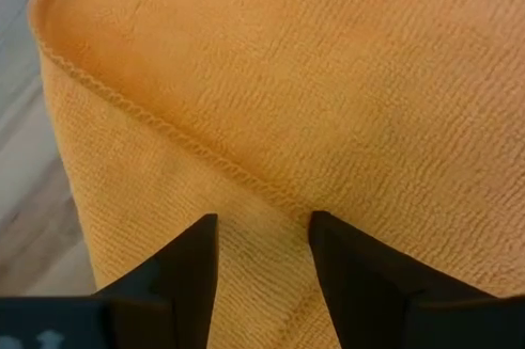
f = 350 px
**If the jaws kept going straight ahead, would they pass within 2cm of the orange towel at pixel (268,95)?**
no

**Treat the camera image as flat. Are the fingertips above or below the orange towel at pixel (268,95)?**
below

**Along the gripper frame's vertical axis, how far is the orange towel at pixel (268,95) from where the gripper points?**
4.0cm up

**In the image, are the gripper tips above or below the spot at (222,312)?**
above

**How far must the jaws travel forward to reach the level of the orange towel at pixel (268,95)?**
1.3cm

